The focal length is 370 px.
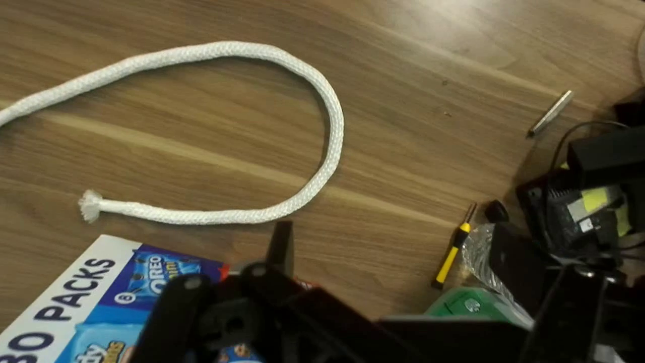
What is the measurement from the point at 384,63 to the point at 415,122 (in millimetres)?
70

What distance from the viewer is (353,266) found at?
42.4 centimetres

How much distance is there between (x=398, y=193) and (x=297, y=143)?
0.125m

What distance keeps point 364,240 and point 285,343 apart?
327 millimetres

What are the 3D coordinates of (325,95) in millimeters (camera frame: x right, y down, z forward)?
(1, -87, 367)

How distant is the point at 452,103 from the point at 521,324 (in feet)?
0.762

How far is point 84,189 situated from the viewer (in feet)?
1.184

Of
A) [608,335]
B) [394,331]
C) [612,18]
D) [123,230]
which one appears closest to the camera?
[394,331]

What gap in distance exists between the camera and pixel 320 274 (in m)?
0.420

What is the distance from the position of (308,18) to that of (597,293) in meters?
0.329

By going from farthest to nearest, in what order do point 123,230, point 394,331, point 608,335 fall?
point 123,230 → point 608,335 → point 394,331

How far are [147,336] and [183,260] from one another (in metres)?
0.303

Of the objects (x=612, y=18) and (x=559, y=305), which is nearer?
(x=559, y=305)

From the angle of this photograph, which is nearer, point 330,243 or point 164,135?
point 164,135

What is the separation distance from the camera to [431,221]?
0.425 m

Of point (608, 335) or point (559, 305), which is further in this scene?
point (608, 335)

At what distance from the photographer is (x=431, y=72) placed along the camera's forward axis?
0.384 meters

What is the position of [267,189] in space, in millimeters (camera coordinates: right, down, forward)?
(-60, 6, 388)

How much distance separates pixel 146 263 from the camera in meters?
0.339

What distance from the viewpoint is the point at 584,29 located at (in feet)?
1.303

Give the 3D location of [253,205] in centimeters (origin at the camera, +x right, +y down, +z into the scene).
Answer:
(-7.5, 2.4, 39.0)

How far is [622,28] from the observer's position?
0.403 metres

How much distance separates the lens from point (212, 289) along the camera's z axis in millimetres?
108
